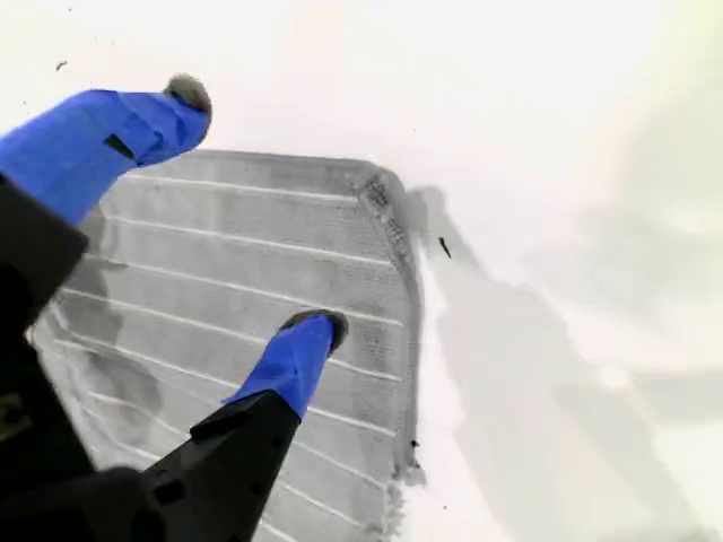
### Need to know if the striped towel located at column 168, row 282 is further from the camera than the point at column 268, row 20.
yep

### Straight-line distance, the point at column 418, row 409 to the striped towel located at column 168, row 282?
14.6 centimeters

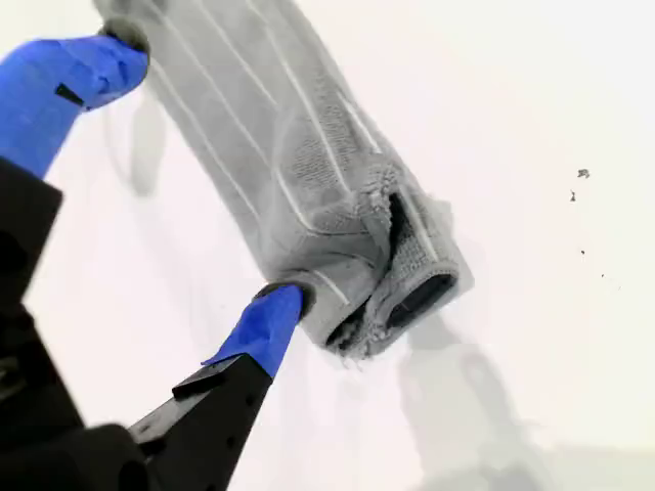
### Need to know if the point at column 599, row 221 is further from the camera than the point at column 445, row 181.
nope

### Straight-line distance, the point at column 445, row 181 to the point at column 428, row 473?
11.9 centimeters

